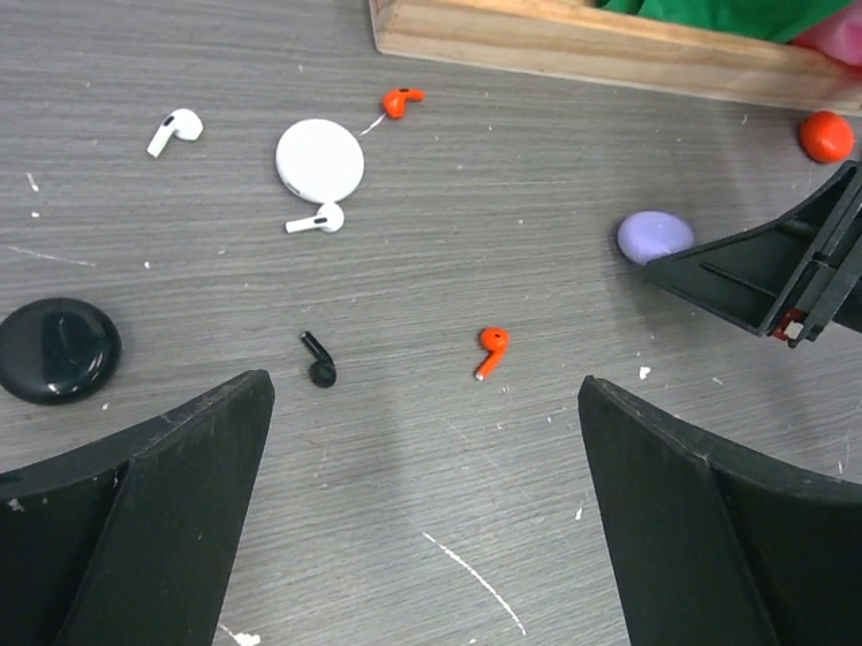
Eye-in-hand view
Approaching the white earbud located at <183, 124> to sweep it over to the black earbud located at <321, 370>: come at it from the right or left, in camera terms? left
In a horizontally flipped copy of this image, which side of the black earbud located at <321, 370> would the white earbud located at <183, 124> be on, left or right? right
